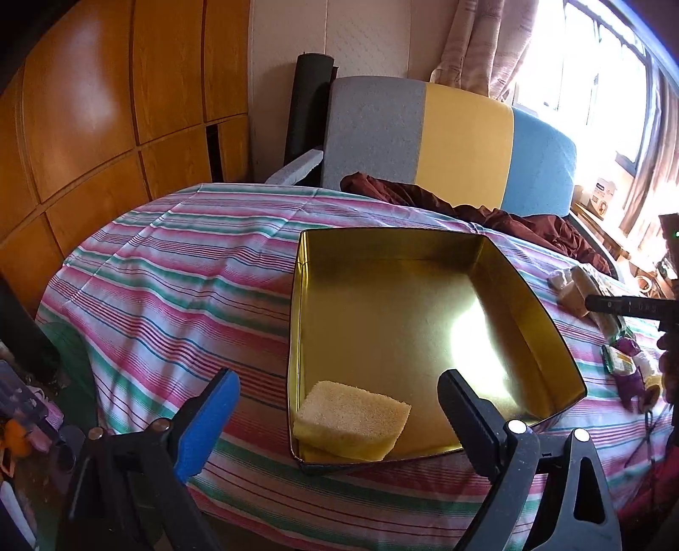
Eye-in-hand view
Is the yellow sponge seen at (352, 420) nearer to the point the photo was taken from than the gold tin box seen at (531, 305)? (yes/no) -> Yes.
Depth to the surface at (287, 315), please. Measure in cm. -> Roughly 29.2 cm.
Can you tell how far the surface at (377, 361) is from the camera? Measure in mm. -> Looks like 248 mm.
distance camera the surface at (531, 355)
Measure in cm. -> I'd estimate 24.5 cm.
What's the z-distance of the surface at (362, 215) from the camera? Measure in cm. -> Looks like 46.8 cm.
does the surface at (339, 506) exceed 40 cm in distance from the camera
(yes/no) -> No.
